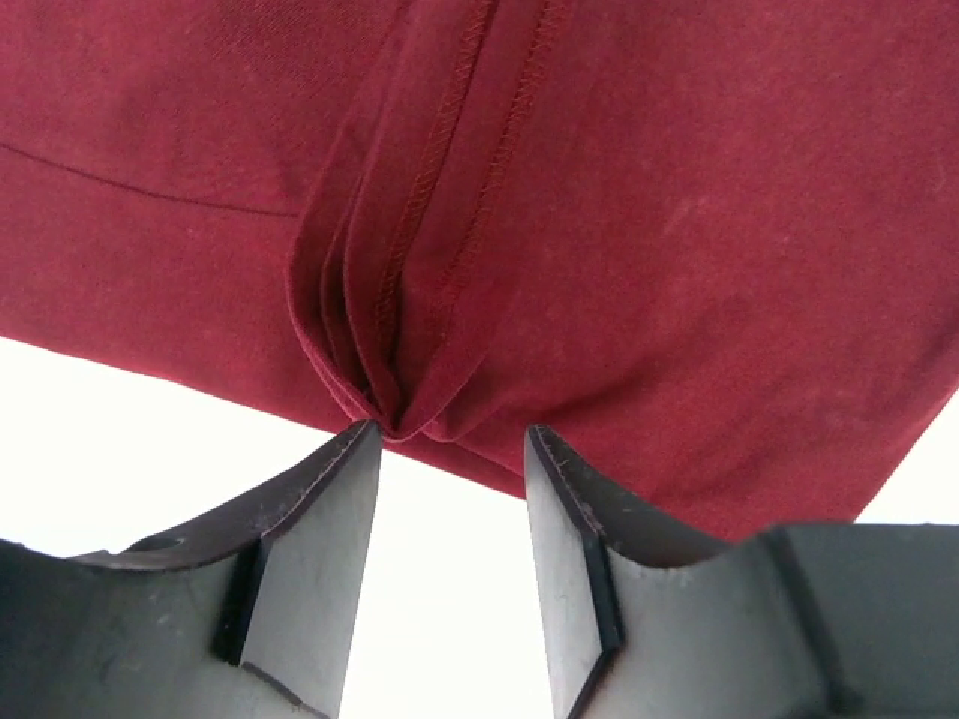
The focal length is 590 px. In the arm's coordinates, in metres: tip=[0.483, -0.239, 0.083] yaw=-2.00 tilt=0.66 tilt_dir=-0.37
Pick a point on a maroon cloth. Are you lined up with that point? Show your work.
Maroon cloth: pixel (654, 228)
Where the gripper would land if lowered vertically: (461, 394)
Offset right in the picture ≈ 0.058 m
Offset up in the picture ≈ 0.052 m
Picture right, in the arm's axes = (cos(yaw), sin(yaw)) = (cos(-2.00), sin(-2.00)) = (-0.416, -0.909)
Picture up, in the arm's axes = (-sin(yaw), cos(yaw)) = (0.909, -0.416)
Move = offset right * picture right + offset up * picture up = 0.058 * (-0.416, -0.909) + 0.052 * (0.909, -0.416) = (0.023, -0.074) m
New position = tip + move = (0.483, -0.239) + (0.023, -0.074) = (0.506, -0.313) m
Distance to move = sqrt(0.023^2 + (-0.074)^2) = 0.077 m
Lined up (within 0.02 m)? 0.077 >= 0.02, so no
